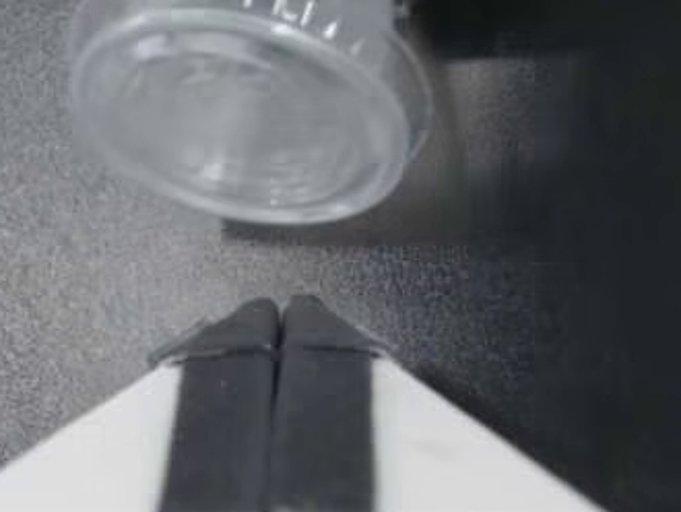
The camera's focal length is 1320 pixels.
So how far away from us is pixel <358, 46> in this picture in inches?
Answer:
I'd say 4.9 in.
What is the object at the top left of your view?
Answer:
It is a clear, see-through plastic container with a round end facing you.
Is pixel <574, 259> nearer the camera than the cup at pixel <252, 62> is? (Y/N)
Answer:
N
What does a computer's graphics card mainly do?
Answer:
A graphics card mainly renders the images that are shown on the screen.
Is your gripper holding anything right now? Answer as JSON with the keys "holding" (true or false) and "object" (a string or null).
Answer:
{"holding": false, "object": null}
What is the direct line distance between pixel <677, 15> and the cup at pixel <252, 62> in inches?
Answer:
approx 2.9 in
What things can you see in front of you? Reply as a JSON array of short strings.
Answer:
["clear plastic container", "two dark gripper fingers with white sides", "speckled grey surface", "dark area on the right"]
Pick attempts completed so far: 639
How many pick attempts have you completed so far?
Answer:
639 pick attempts
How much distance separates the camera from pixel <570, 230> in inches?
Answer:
The camera is 6.8 in from pixel <570, 230>.
